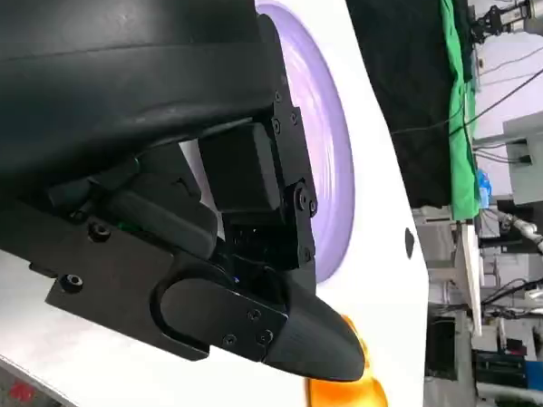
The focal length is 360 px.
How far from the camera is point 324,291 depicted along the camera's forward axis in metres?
0.313

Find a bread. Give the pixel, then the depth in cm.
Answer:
[348,398], 24.9 cm

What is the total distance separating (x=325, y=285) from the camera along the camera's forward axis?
0.318 meters

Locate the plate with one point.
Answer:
(334, 166)

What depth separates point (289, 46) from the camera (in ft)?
0.915

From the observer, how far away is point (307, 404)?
0.904ft

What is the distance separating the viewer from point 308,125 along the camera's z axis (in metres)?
0.303

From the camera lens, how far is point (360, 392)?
0.254 meters
